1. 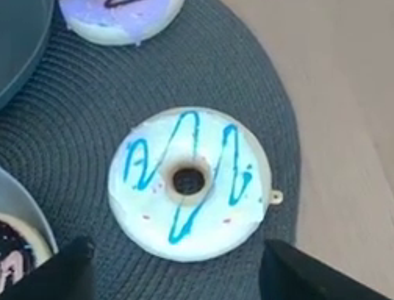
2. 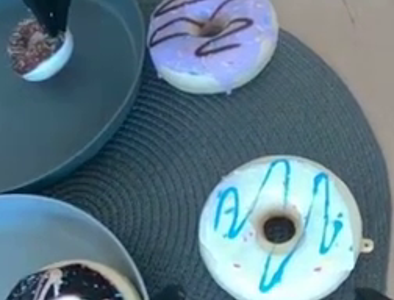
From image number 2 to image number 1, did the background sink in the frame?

no

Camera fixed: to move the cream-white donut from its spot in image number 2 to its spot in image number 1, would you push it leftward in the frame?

yes

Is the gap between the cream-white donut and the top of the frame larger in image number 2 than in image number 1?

yes

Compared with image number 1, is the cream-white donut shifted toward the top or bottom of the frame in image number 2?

bottom

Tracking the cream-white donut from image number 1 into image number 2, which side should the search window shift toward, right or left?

right

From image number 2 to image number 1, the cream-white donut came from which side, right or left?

right

